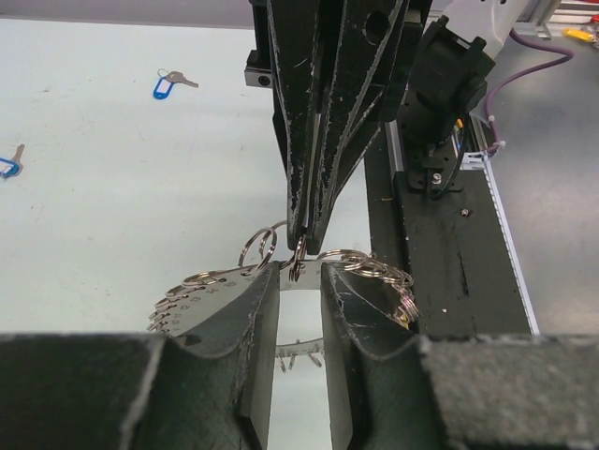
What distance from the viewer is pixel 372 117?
0.177m

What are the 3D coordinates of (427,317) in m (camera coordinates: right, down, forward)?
(0.131, 0.094, 0.383)

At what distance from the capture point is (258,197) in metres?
0.453

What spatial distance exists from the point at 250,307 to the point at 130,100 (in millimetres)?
535

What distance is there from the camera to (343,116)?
0.425 ft

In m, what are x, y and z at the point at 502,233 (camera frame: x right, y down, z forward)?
(0.238, 0.007, 0.434)

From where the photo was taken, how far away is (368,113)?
17.6 cm

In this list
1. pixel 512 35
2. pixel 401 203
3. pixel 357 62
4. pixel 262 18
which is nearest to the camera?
pixel 357 62

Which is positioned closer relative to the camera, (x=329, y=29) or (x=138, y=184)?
(x=329, y=29)

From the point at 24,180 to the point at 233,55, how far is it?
1.145 feet

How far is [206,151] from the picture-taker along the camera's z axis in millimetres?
487

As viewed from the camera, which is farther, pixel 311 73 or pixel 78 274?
pixel 78 274

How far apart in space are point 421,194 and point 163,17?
571 mm

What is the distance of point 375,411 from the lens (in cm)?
5.6

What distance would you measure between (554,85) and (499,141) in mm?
180

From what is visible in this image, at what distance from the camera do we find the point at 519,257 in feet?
1.386

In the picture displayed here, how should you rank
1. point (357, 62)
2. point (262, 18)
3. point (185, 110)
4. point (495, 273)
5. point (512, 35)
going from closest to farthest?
point (357, 62) < point (262, 18) < point (495, 273) < point (185, 110) < point (512, 35)

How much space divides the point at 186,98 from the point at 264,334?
0.521m

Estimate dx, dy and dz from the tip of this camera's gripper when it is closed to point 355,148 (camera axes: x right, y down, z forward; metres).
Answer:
(0.026, -0.054, 0.020)

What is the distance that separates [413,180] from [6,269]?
0.480 meters

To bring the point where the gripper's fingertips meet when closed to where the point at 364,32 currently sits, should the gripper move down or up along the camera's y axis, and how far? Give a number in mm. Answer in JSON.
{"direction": "up", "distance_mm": 83}

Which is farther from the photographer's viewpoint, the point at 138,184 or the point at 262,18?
the point at 138,184

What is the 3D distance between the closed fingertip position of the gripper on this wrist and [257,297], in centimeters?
4.6

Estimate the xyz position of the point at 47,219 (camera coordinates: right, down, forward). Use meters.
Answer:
(-0.302, -0.010, 0.428)

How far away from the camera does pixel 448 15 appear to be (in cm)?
37.5

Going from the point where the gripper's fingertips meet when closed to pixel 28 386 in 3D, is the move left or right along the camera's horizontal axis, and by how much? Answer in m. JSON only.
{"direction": "left", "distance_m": 0.022}

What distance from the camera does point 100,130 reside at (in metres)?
0.499
